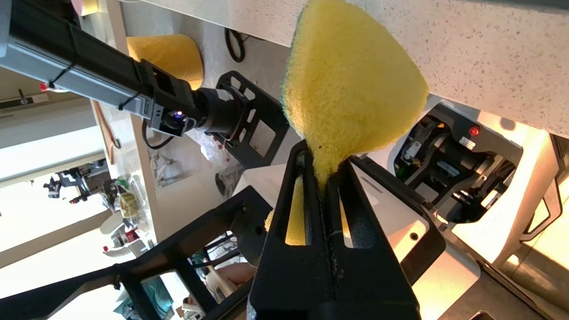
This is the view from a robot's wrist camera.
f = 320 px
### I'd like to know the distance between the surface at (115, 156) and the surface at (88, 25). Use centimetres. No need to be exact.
Around 69 cm.

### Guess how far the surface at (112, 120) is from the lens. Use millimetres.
Maybe 1495 mm.

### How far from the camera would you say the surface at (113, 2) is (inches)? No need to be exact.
The depth is 42 in.

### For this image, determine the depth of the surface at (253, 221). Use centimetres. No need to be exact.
It's 31 cm away.

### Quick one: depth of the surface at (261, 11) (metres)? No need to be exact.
Close to 0.54 m.

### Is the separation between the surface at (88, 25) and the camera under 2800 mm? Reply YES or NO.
YES

